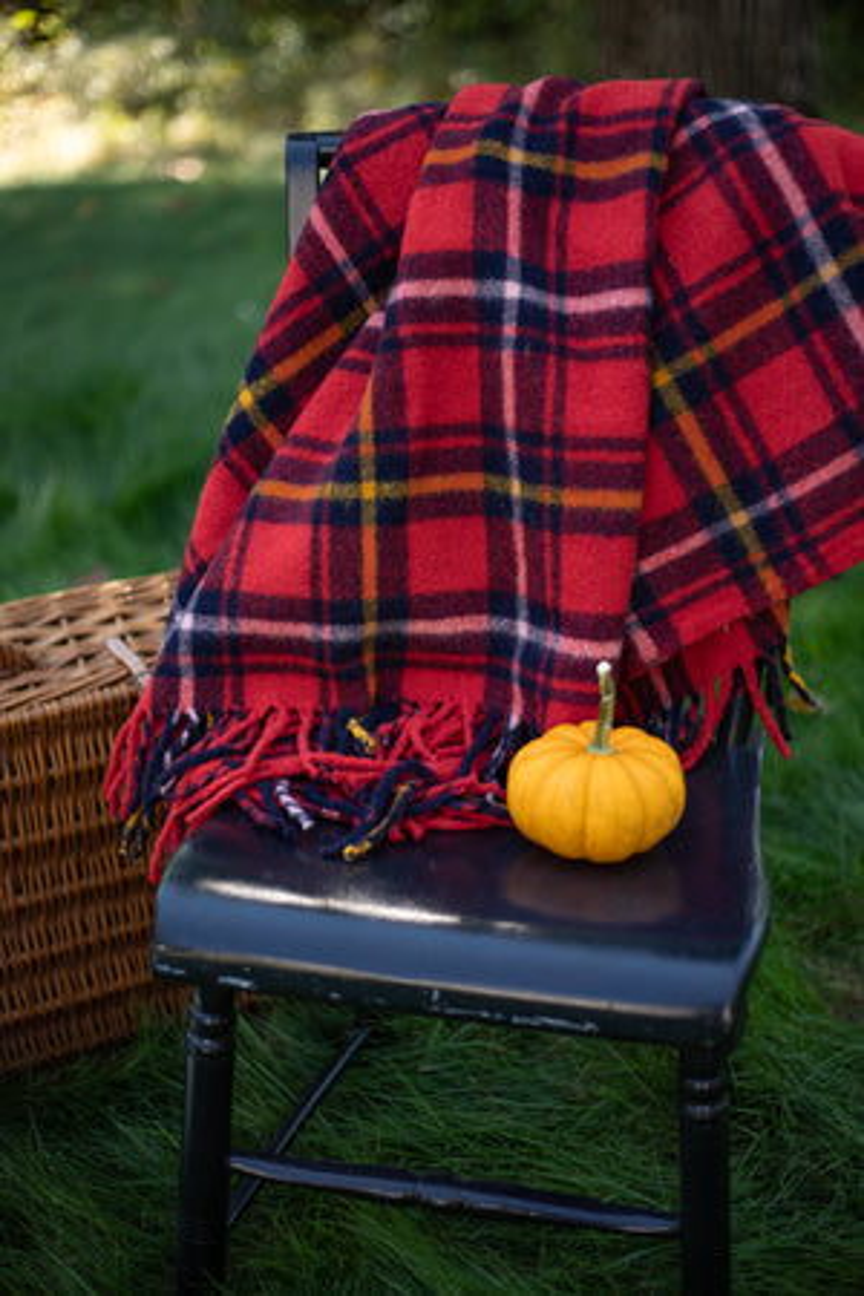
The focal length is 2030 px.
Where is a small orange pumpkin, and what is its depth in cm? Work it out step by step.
Position in the image: (597, 787)
Opposite edges: (508, 793), (684, 779)
Apparent size = sqrt((684 - 508)^2 + (793 - 779)^2) = 177 px
True size ≈ 11.2 cm
Distance = focal length * true size / apparent size = 2030 * 11.2 / 177 = 128.5 cm
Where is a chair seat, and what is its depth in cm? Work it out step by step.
Position in the image: (488, 923)
Opposite edges: (159, 923), (764, 923)
Apparent size = 764 - 159 = 605 px
True size ≈ 37.5 cm
Distance = focal length * true size / apparent size = 2030 * 37.5 / 605 = 125.8 cm
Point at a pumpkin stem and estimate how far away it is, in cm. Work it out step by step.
Position in the image: (603, 709)
Opposite edges: (603, 753), (606, 663)
Apparent size = sqrt((606 - 603)^2 + (753 - 663)^2) = 90 px
True size ≈ 5.8 cm
Distance = focal length * true size / apparent size = 2030 * 5.8 / 90 = 130.8 cm
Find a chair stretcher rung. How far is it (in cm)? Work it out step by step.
Position in the image: (456, 1193)
Opposite edges: (231, 1159), (675, 1228)
Apparent size = sqrt((675 - 231)^2 + (1228 - 1159)^2) = 449 px
True size ≈ 30.1 cm
Distance = focal length * true size / apparent size = 2030 * 30.1 / 449 = 136.1 cm
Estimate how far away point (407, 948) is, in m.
1.245
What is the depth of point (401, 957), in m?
1.244
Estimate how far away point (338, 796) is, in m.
1.380
